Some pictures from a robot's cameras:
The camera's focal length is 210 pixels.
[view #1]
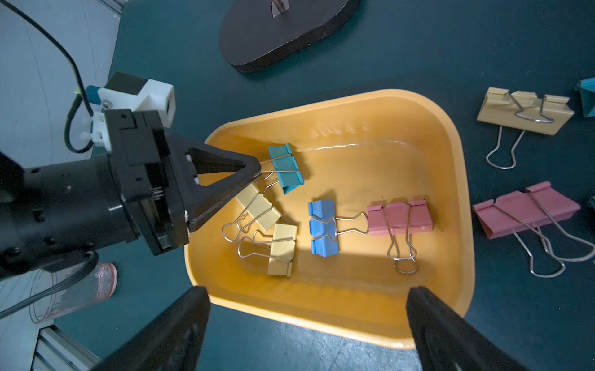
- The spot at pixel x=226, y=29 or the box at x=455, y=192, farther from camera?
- The spot at pixel x=226, y=29 is more distant.
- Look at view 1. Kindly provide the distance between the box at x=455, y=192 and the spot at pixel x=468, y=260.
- Roughly 3.9 cm.
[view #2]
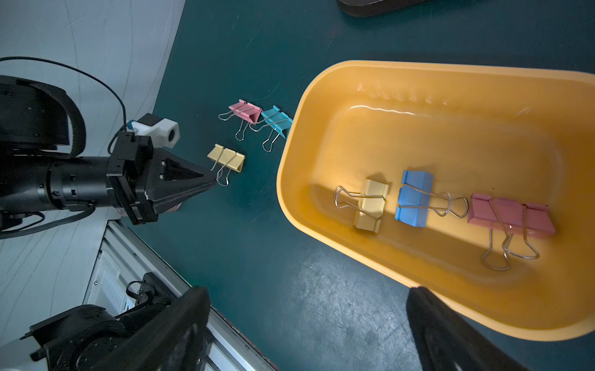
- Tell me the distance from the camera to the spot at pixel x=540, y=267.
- It's 17.4 cm away.
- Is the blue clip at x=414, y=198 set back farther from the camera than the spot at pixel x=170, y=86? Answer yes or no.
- No
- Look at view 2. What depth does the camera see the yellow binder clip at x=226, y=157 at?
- Looks like 33.6 cm.
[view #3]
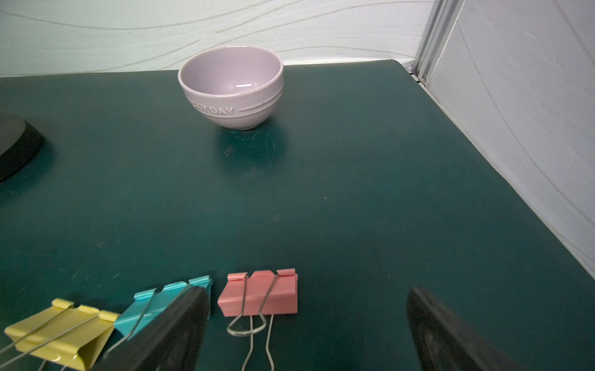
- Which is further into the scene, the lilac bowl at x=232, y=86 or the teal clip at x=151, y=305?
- The lilac bowl is more distant.
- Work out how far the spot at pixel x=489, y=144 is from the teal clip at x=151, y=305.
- About 43.7 cm.
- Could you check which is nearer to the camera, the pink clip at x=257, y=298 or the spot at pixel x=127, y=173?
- The pink clip at x=257, y=298 sits closer.
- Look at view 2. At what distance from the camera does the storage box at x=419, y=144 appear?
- Roughly 23.1 cm from the viewpoint.
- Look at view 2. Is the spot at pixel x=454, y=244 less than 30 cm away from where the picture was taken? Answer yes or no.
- Yes
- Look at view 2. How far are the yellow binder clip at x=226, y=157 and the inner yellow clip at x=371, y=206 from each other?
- About 23.2 cm apart.
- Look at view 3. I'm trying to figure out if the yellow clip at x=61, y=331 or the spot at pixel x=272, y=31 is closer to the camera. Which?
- The closer one is the yellow clip at x=61, y=331.
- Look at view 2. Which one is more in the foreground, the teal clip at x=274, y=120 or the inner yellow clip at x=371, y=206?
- The inner yellow clip is closest.
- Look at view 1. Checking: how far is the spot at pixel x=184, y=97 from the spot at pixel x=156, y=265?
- About 27.3 cm.
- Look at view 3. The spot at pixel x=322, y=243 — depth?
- About 19.2 cm.
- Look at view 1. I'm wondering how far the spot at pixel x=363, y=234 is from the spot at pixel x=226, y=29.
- Around 34.9 cm, point to point.
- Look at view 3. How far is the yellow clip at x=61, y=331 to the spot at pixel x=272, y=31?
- Straight line: 42.1 cm.
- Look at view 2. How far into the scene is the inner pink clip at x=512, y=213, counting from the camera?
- It's roughly 17.9 cm from the lens.
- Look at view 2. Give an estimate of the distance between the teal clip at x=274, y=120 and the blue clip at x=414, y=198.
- Looks like 21.8 cm.
